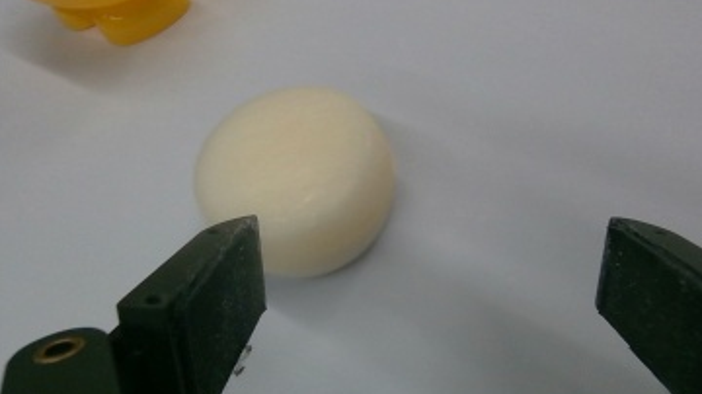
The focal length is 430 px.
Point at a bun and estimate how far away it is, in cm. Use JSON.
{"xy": [297, 178], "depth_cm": 13.2}
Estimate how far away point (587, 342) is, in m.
0.126
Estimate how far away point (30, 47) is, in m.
0.252
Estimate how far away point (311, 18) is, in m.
0.221
